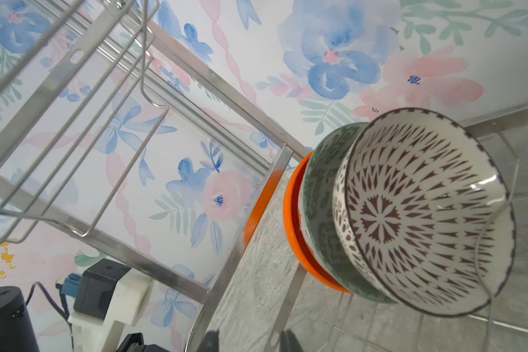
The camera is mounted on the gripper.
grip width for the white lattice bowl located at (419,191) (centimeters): 11
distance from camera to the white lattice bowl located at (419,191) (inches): 7
